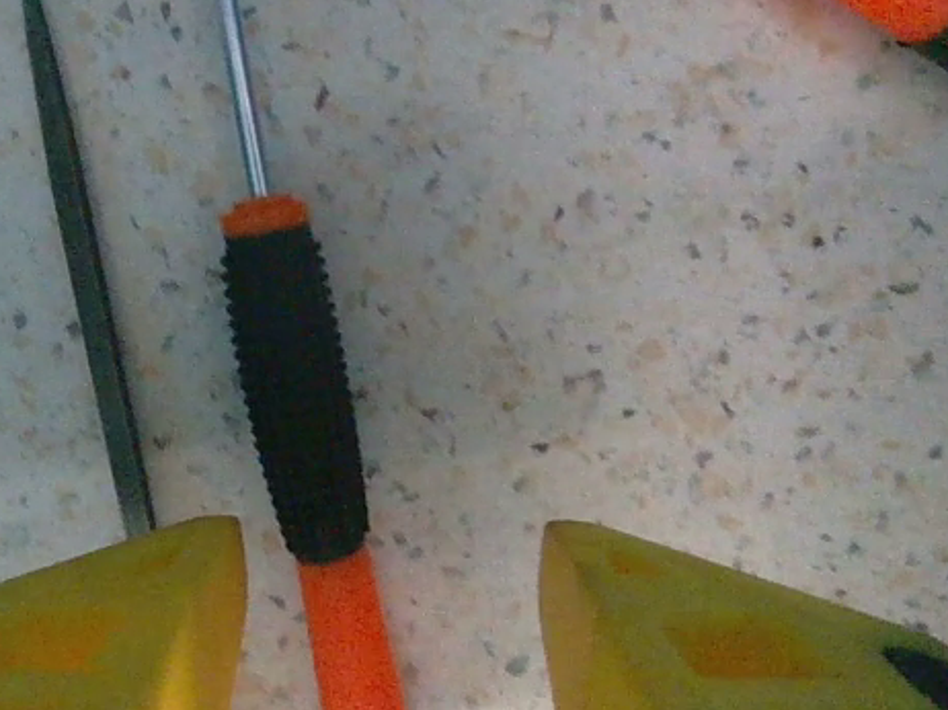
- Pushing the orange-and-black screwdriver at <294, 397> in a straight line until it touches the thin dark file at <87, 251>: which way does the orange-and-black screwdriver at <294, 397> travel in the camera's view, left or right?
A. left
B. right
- A
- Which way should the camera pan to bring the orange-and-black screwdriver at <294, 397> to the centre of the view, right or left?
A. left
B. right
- A
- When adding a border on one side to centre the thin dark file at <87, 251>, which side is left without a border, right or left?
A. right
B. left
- A
